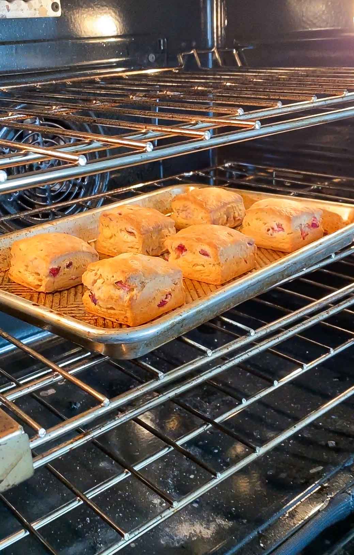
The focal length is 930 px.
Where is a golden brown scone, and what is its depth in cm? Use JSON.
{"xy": [132, 288], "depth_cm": 75.6}
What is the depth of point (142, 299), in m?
0.759
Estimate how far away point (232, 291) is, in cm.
77.0
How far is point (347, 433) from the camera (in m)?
0.837
